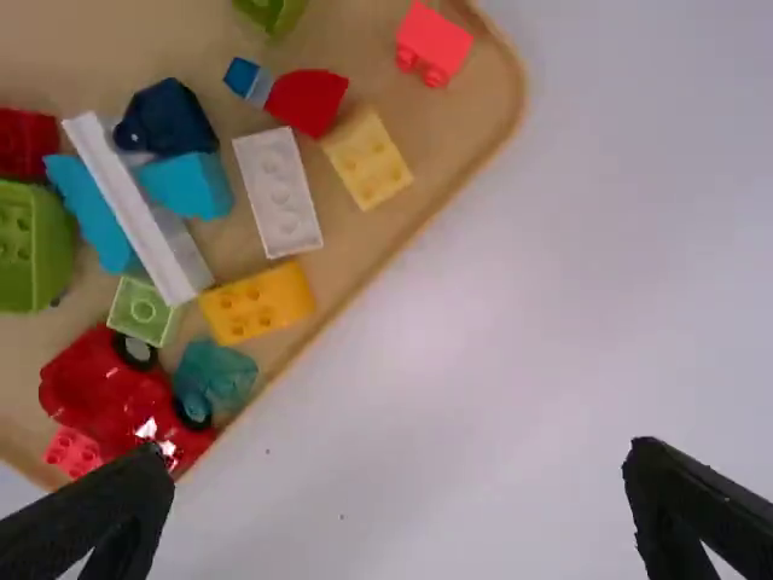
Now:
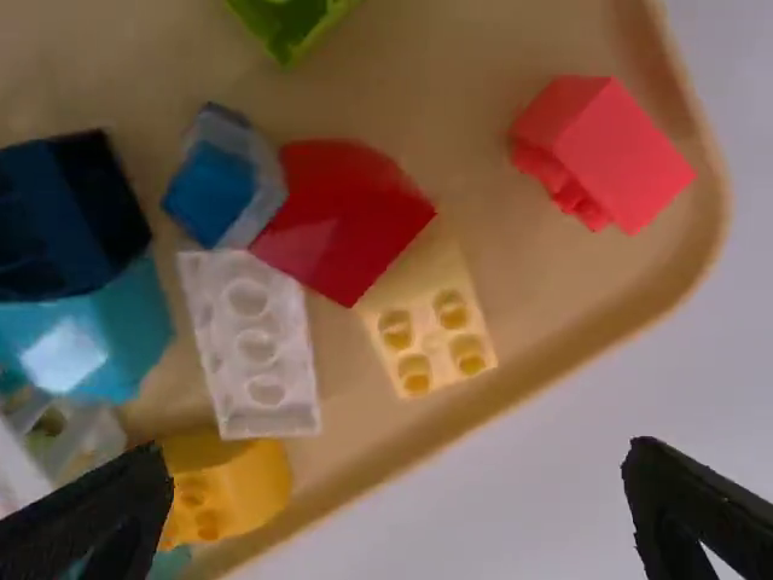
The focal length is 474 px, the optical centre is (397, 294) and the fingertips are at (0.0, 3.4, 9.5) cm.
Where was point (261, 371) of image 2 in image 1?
[284, 212]
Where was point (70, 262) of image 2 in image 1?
[185, 136]
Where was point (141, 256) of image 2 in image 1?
[215, 152]
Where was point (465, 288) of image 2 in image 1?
[381, 130]
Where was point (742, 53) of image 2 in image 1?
out of view
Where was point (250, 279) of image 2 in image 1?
[271, 152]
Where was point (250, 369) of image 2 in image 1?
[278, 211]
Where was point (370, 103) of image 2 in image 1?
[319, 52]
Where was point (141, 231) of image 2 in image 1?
[214, 137]
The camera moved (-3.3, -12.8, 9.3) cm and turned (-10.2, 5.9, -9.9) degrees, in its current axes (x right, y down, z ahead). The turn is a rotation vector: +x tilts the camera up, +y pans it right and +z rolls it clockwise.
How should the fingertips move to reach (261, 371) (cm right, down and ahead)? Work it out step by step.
Same point in image 1: (284, 212)
Lens distortion: small
Without the rotation = (284, 212) rotated by (10.2, -5.9, 9.9) degrees = (248, 93)
Shift in y = 93 - 371 = -278 px
Pixels from centre = 93 - 294 = -201 px
Depth = (focal length × move down - pixels from centre × move ahead) / shift = (474 × (-12.8) - (-201) × 9.3) / (-278) = (-6067.2 - (-1869.3)) / (-278) = -4197.9 / (-278) = 15.1 cm
Right of the camera = (x - centre x) × depth / focal length = (261 - 397) × 15.1 / 474 = -4.3 cm
Down from the camera = (y - centre y) × depth / focal length = (371 - 294) × 15.1 / 474 = 2.5 cm
Offset = (right, down, depth) - fingertips = (-4.3, 2.5, 15.1) - (0.0, 3.4, 9.5) = (-4.3, -0.9, 5.6) cm
Between the fingers? no
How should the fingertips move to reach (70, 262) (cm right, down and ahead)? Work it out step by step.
Same point in image 1: (185, 136)
Lens distortion: small
Without the rotation = (185, 136) rotated by (10.2, -5.9, 9.9) degrees = (144, -22)
Shift in y = -22 - 262 = -284 px
Pixels from centre = -22 - 294 = -316 px
Depth = (focal length × move down - pixels from centre × move ahead) / shift = (474 × (-12.8) - (-316) × 9.3) / (-284) = (-6067.2 - (-2938.8)) / (-284) = -3128.4 / (-284) = 11.0 cm
Right of the camera = (x - centre x) × depth / focal length = (70 - 397) × 11.0 / 474 = -7.6 cm
Down from the camera = (y - centre y) × depth / focal length = (262 - 294) × 11.0 / 474 = -0.7 cm
Offset = (right, down, depth) - fingertips = (-7.6, -0.7, 11.0) - (0.0, 3.4, 9.5) = (-7.6, -4.1, 1.5) cm
Between the fingers? no
